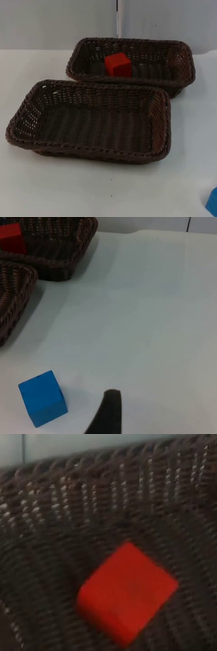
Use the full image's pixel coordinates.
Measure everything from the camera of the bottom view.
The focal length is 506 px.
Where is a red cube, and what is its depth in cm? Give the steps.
Pixel: (127, 592)
Edge pixels: (96, 625), (152, 560)
Size in the image = √((152 − 96)² + (625 − 560)²) = 86 px
True size ≈ 6.0 cm
Depth = focal length × true size ÷ size in the image = 506 × 6.0 ÷ 86 = 35.3 cm
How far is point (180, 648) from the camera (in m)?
0.389
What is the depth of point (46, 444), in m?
0.439
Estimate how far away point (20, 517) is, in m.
0.378
